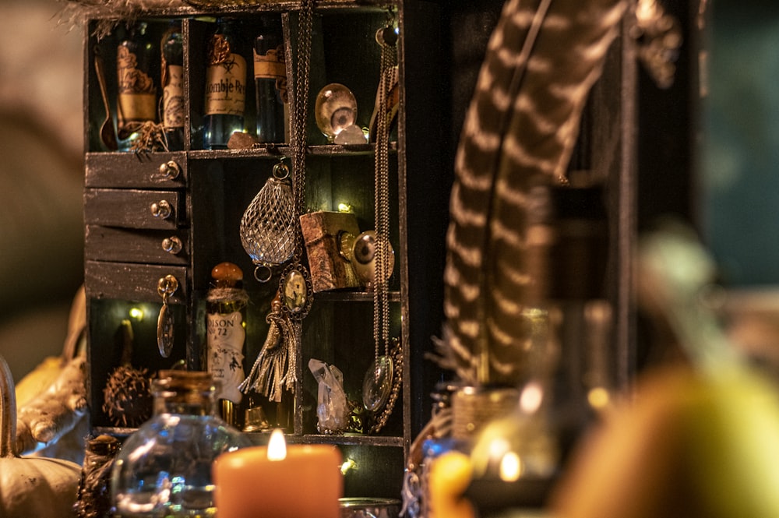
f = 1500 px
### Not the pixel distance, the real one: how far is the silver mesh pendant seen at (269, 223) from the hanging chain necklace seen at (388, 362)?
0.138 meters

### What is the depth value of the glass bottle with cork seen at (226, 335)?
1.158 meters

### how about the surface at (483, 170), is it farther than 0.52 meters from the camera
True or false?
True

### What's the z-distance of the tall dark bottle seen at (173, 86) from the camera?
1.161 meters

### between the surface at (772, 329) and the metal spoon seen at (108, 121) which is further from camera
The metal spoon seen at (108, 121)

